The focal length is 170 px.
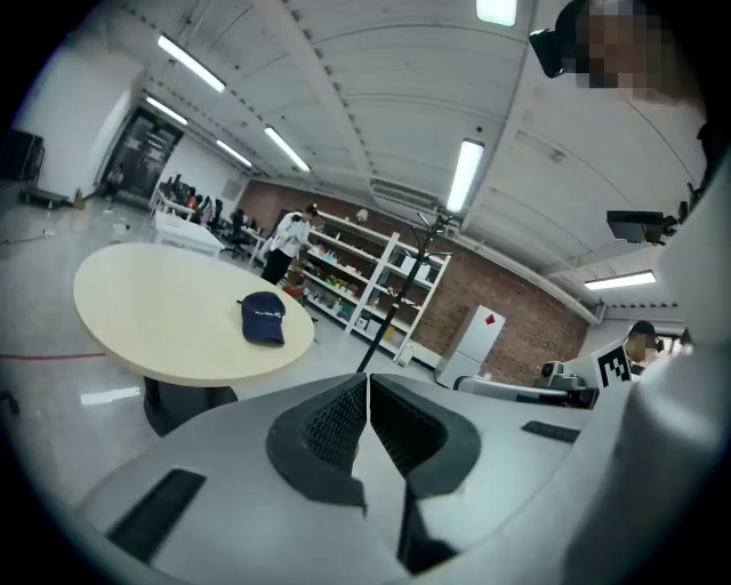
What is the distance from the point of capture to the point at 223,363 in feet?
1.01

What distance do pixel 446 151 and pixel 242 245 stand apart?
211.09 inches

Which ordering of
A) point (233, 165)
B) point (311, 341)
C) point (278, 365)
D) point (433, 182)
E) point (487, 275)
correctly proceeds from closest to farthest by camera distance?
1. point (278, 365)
2. point (311, 341)
3. point (433, 182)
4. point (487, 275)
5. point (233, 165)

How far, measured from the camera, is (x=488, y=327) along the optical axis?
8.055 ft

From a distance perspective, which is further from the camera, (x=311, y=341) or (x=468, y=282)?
(x=468, y=282)

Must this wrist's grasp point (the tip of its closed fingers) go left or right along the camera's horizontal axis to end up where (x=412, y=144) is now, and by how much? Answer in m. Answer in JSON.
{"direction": "right", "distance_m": 0.558}

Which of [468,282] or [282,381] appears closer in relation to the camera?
[282,381]

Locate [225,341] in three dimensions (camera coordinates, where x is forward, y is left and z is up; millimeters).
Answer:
(379, 387, -136)

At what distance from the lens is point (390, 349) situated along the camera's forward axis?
2860 millimetres

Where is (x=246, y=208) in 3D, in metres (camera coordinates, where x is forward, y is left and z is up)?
(5.006, 4.325, 2.898)

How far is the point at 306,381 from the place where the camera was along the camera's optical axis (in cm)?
140.8

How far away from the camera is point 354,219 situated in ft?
12.88

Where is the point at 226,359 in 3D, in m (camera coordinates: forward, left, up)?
(0.329, 0.340, -0.164)

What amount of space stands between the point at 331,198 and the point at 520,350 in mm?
5593

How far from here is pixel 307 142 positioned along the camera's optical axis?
2.60 metres

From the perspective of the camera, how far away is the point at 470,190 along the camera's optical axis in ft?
6.95

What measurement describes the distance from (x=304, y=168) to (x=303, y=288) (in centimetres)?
249.9

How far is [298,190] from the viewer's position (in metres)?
4.48

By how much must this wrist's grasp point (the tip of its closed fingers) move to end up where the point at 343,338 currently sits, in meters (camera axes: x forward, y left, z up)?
(2.643, 0.433, -0.731)

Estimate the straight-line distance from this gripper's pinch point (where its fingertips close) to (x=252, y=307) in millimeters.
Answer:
556

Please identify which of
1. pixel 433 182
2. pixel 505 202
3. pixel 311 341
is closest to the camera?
pixel 311 341

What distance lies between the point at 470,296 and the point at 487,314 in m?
0.70

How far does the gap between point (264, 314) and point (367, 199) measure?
13.095ft

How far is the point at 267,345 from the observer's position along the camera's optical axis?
1.548ft

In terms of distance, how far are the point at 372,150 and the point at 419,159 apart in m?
0.78

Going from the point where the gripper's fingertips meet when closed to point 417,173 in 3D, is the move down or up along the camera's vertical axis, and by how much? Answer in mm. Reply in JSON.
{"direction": "up", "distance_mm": 1904}
